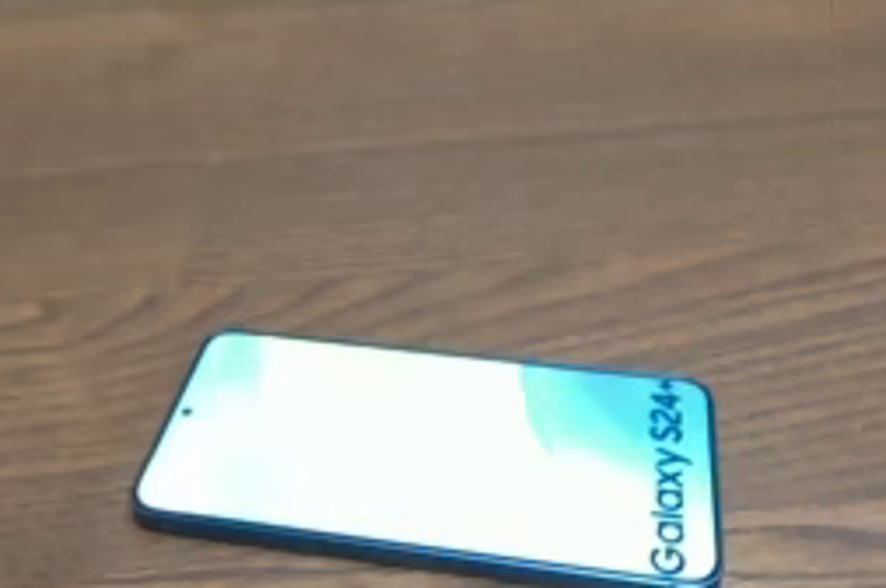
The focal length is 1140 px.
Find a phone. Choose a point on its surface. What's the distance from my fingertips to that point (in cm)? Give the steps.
Where the fingertips would meet: pixel (405, 530), depth: about 9.5 cm
Phone: pixel (502, 470), depth: about 30.9 cm
Forward = object depth - fingertip depth = 30.9 - 9.5 = 21.4 cm
Right of the fingertips: about 2.4 cm
Down from the fingertips: about 5.9 cm
Total distance = sqrt(forward^2 + right^2 + down^2) = sqrt(21.4^2 + 2.4^2 + 5.9^2) = 22.3 cm
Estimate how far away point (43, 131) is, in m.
0.498
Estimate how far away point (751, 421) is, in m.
0.337
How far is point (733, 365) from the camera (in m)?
0.358
